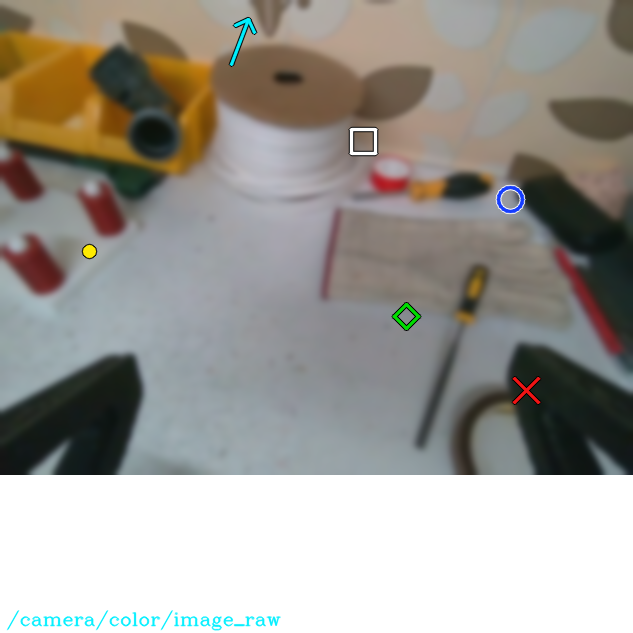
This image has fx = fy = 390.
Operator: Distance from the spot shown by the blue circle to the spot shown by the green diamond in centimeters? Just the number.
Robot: 24.2
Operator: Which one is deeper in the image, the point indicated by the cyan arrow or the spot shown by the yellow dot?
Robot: point indicated by the cyan arrow
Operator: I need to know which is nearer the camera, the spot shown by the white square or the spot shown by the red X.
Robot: spot shown by the red X
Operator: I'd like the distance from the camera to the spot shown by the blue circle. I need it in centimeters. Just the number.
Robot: 49.5
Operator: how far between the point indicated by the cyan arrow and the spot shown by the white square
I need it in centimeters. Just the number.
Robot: 22.0
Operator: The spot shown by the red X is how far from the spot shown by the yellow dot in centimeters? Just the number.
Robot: 40.2
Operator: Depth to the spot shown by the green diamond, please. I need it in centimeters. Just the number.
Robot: 36.9
